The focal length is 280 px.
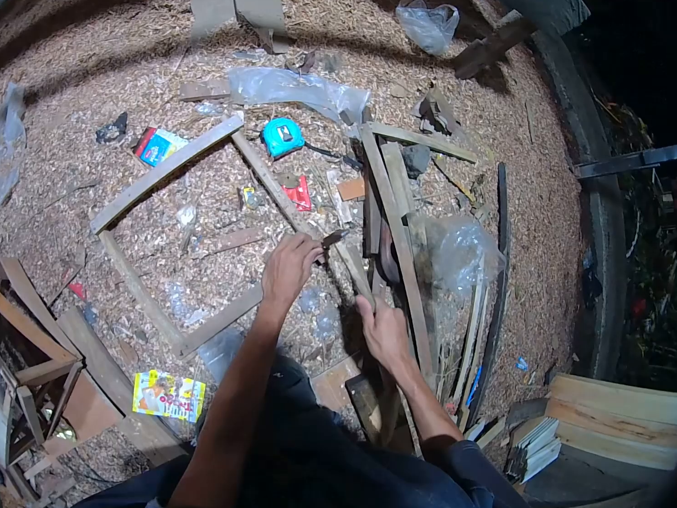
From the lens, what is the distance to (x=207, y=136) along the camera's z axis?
438mm

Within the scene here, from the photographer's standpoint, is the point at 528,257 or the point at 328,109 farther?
the point at 528,257

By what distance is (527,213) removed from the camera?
0.820 metres

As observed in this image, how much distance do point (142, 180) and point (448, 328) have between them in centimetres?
74.9

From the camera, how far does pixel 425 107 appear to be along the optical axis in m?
0.631

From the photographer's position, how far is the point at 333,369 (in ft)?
1.821

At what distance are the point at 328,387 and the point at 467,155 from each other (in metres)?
0.685

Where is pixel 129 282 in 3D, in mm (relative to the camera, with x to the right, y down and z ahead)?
(-371, 51, 400)

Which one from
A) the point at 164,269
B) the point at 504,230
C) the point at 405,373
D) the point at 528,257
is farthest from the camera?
the point at 528,257

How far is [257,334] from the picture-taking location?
0.376 m

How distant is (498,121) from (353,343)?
837mm

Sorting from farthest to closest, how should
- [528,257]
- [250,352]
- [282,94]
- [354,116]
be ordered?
[528,257] → [354,116] → [282,94] → [250,352]

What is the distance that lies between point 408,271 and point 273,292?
0.858ft

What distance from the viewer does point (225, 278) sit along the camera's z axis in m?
0.498

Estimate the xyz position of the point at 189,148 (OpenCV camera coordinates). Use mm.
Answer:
(-259, -193, 427)

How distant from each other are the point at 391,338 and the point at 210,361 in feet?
1.092

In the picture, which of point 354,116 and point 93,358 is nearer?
point 93,358

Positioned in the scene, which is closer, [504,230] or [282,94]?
[282,94]

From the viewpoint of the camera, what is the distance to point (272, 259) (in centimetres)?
45.3

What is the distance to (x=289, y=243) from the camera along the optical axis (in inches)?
18.07

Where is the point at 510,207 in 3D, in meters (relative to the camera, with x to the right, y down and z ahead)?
(0.569, -0.151, 0.787)

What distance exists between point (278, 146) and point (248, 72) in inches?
8.32

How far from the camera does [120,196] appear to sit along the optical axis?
0.388 m
